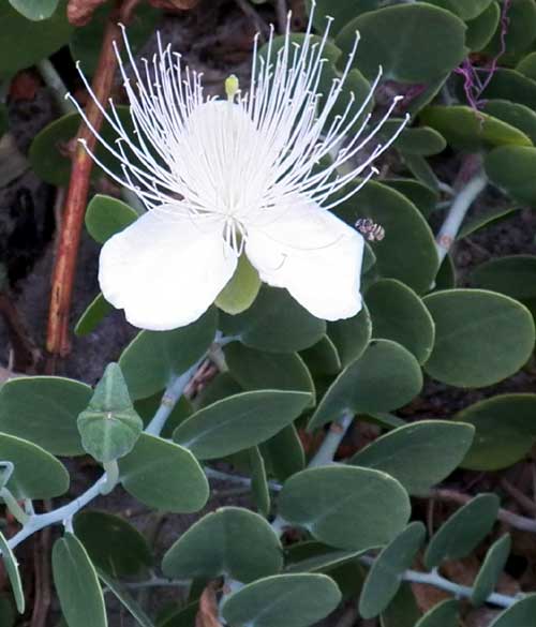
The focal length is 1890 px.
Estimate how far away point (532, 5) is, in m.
0.419
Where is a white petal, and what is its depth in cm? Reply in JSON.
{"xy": [165, 268], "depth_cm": 35.7}
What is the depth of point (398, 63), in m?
0.395
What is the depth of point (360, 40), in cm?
39.2
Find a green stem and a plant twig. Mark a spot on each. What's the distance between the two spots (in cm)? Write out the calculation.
Green stem: pixel (447, 585), depth ≈ 40.1 cm
Plant twig: pixel (80, 501), depth ≈ 35.7 cm
Difference across the image ≈ 7.7 cm
Depth difference = 40.1 - 35.7 = 4.4 cm
Total distance = √(difference across the image² + depth difference²) = √(7.7² + 4.4²) = 8.9 cm
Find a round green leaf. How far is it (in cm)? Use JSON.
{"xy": [239, 421], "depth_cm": 35.9}
